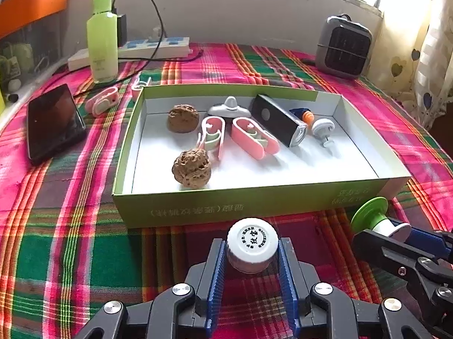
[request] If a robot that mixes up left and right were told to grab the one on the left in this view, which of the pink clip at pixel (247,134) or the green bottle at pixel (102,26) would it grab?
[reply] the pink clip
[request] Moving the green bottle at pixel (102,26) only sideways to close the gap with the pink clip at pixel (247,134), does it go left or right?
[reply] right
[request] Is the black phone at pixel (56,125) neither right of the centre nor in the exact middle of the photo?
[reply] yes
